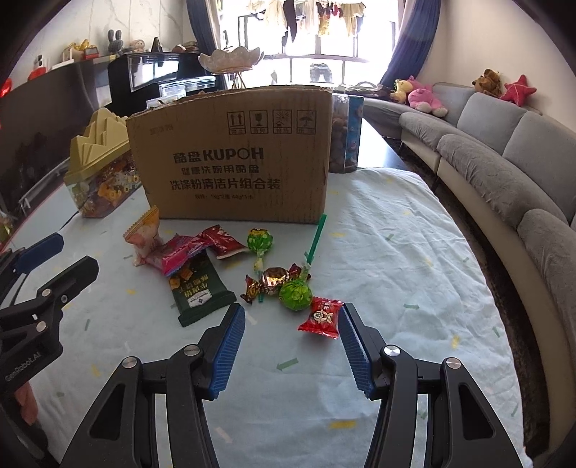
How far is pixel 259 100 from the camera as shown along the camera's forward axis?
15.9 centimetres

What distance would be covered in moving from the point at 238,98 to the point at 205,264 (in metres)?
0.155

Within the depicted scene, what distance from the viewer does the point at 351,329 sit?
9.3 centimetres

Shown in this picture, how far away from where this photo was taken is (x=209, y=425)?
0.339ft

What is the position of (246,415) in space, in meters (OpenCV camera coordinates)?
(-0.029, 0.108, 0.112)

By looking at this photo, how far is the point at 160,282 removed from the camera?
0.192 m

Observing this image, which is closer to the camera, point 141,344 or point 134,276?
point 141,344

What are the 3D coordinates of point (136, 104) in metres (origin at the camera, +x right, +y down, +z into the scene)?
(-1.168, -1.086, 1.111)

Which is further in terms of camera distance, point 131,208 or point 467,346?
point 131,208

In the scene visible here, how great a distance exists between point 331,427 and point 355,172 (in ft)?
1.175

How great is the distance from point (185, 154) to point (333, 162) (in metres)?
0.240

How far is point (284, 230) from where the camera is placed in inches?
9.72

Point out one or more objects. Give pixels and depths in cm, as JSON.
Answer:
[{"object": "pale cloth", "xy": [396, 252], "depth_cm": 21.9}, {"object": "open cardboard box", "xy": [234, 158], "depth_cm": 20.2}, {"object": "red-pink packet", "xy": [176, 252], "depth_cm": 17.9}, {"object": "tall snack container", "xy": [344, 133], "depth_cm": 31.5}, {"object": "dark green packet", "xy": [202, 292], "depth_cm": 17.1}, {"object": "orange-white packet", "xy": [144, 234], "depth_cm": 18.7}]

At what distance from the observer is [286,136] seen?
18.2 cm

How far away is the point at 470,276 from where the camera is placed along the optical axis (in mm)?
188

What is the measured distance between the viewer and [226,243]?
0.208 meters

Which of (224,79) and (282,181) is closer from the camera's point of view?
(282,181)

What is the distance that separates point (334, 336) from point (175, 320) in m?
0.129
